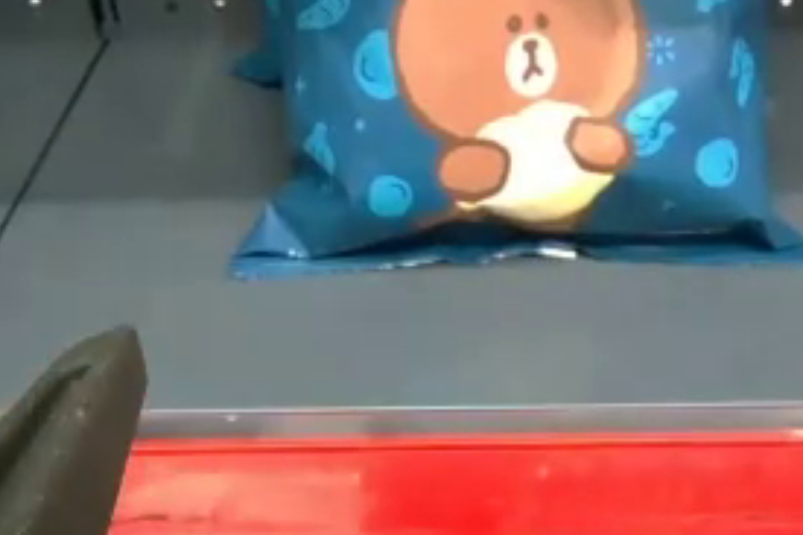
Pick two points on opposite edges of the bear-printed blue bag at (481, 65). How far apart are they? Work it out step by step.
True span ≈ 18.4 cm
Edge pixels: (285, 71), (760, 58)
Apparent span = √((760 - 285)² + (71 - 58)²) = 475 px
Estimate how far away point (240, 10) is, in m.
0.498
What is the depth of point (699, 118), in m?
0.354
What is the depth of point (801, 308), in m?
0.325
